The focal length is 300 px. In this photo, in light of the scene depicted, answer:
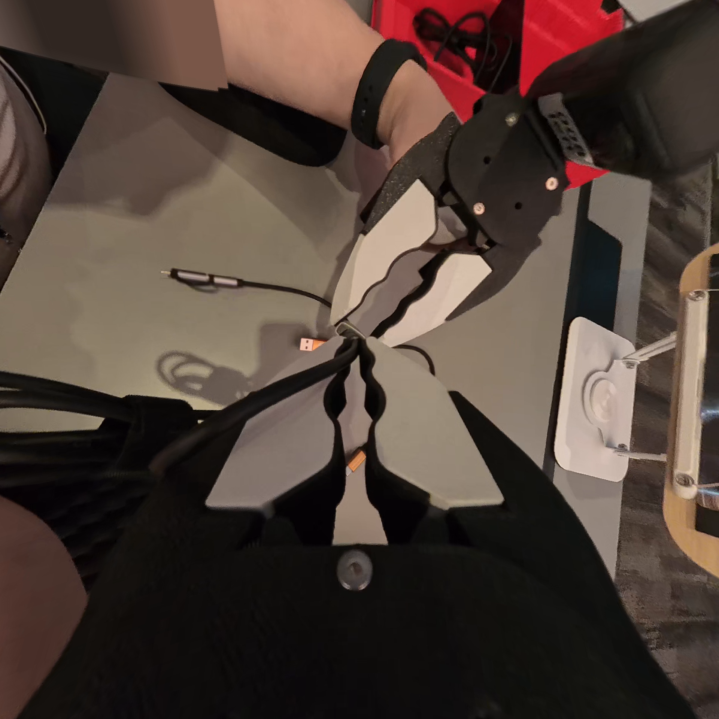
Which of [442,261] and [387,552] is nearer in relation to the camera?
[387,552]

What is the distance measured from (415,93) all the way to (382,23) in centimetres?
19.6

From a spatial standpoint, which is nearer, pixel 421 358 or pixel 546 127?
pixel 546 127

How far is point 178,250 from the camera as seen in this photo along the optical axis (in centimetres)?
26.5

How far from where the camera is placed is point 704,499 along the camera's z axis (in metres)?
0.282

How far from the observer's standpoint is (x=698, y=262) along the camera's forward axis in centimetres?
33.6

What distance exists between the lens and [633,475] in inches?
65.43

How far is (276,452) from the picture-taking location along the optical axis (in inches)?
2.98

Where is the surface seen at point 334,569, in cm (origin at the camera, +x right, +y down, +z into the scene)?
(-0.4, 3.5, 5.1)

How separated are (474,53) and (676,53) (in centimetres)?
45.4

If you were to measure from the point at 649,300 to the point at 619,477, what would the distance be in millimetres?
2055

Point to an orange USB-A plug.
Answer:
[309,344]

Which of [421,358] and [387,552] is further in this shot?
[421,358]

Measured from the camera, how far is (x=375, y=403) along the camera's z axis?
9.9cm

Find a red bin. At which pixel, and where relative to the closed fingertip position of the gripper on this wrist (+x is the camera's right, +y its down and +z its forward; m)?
[467,46], offset (0.132, -0.372, 0.221)

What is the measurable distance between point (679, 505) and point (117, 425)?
453 millimetres

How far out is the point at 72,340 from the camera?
0.233 metres

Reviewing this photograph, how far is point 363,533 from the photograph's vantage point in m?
0.309

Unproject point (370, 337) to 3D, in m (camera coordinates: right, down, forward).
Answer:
(0.005, -0.009, 0.126)
